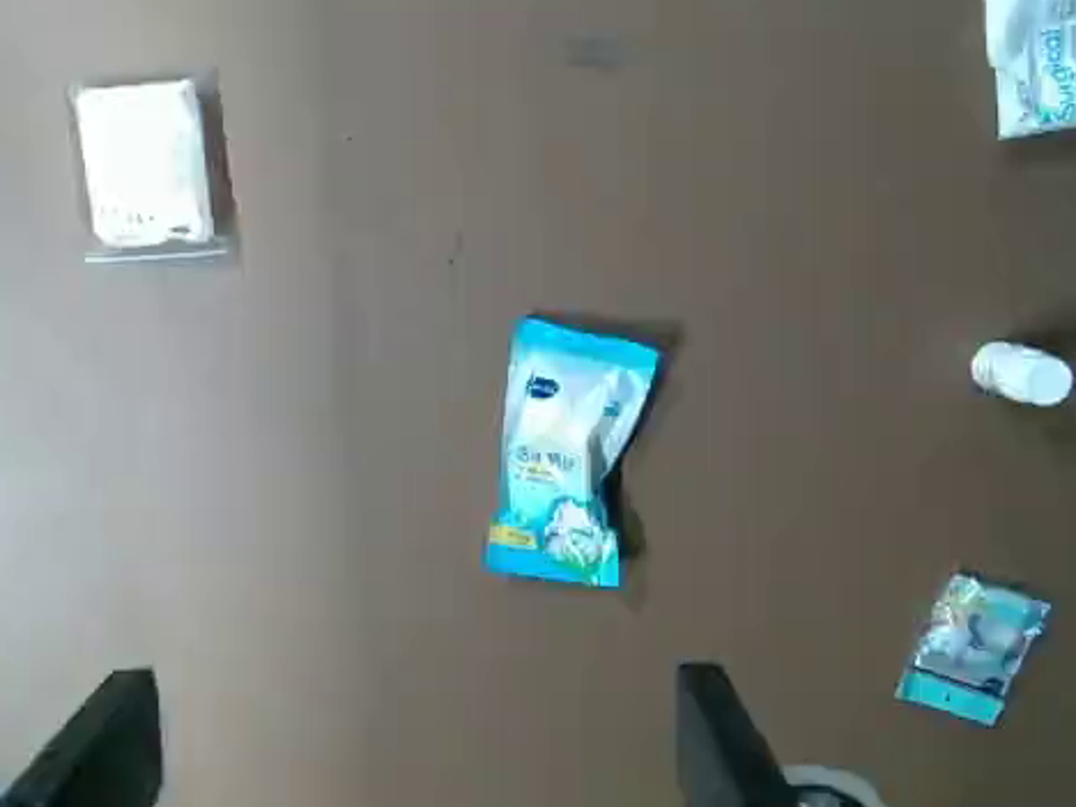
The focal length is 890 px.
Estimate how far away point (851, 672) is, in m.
0.62
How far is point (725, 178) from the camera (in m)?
0.57
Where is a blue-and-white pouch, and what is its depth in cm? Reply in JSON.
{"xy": [569, 451], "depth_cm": 58.9}
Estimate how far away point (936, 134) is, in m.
0.56
